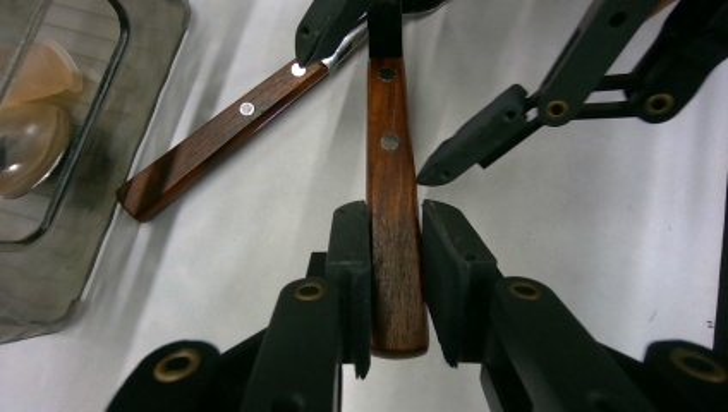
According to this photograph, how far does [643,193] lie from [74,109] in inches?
9.30

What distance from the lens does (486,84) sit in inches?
6.48

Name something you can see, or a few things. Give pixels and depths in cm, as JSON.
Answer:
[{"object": "wooden-handled utensil", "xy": [388, 146], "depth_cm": 9.7}]

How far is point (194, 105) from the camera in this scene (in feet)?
0.527

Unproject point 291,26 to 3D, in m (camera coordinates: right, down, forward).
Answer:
(-0.033, -0.082, 0.168)

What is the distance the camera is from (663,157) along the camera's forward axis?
0.160m

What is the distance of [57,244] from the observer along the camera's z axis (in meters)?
0.125

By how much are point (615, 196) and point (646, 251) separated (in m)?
0.025

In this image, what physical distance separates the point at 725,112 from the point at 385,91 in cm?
16.5

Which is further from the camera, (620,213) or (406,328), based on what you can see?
(620,213)

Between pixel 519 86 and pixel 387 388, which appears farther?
pixel 387 388

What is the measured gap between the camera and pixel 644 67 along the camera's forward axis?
91 millimetres

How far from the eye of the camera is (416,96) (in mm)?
163

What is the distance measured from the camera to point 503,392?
0.063m

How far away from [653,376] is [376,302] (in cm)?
5.0

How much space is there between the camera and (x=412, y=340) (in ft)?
0.265

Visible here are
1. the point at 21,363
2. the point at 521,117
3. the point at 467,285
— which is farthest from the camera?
the point at 21,363

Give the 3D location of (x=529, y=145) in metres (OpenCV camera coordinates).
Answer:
(0.071, -0.026, 0.160)
